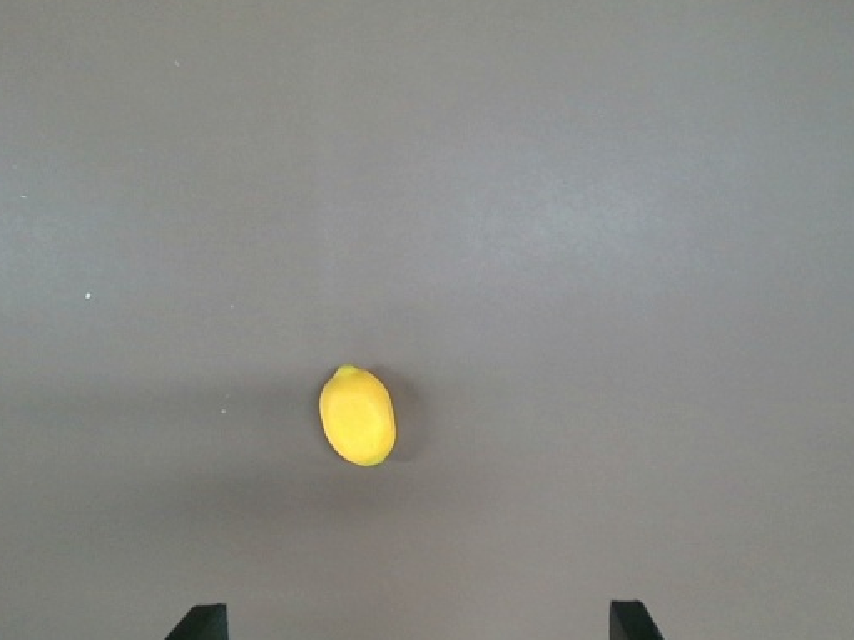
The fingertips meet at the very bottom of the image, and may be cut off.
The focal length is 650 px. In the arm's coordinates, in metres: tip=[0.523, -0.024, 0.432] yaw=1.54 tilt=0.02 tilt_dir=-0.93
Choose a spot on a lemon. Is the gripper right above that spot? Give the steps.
Lemon: at (355, 400)
Where the gripper would land: (453, 382)
Error right in the picture ≈ -0.083 m
Error up in the picture ≈ -0.008 m
Picture right, in the arm's axes = (cos(yaw), sin(yaw)) = (cos(1.54), sin(1.54)) = (0.031, 1.000)
Picture up, in the arm's axes = (-sin(yaw), cos(yaw)) = (-1.000, 0.031)
Move = error right · picture right + error up · picture up = -0.083 · (0.031, 1.000) + (-0.008) · (-1.000, 0.031) = (0.005, -0.083) m
New position = tip + move = (0.523, -0.024) + (0.005, -0.083) = (0.528, -0.107) m
Length of the move = √(0.005² + (-0.083)²) = 0.083 m
Lined up (within 0.02 m)? 0.083 ≥ 0.02, so no
